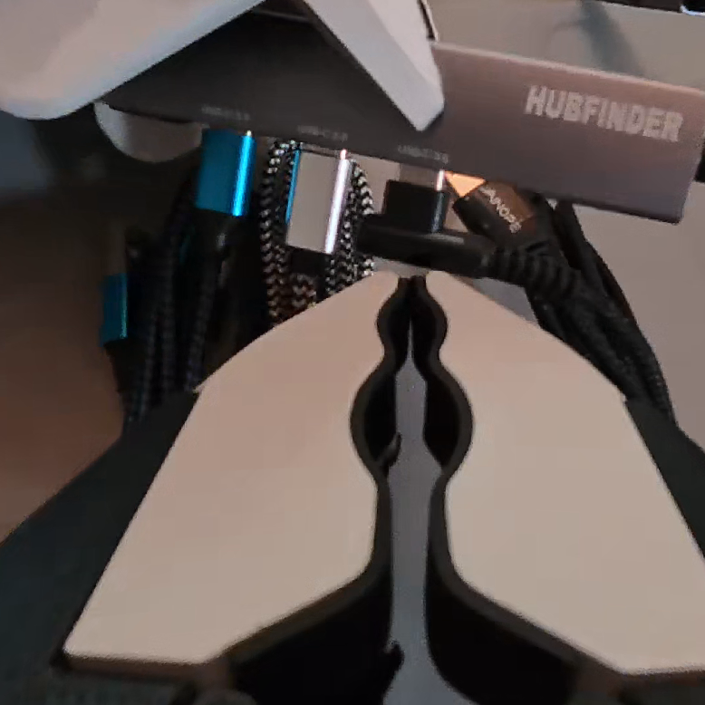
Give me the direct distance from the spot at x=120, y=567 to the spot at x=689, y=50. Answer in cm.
About 25.3 cm
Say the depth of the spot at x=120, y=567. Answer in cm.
About 7.6 cm
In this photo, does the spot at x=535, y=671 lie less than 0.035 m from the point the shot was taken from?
No
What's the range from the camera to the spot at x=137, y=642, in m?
About 0.069 m
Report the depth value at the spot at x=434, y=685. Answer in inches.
About 5.9 in
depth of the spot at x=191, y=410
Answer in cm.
About 9.6 cm
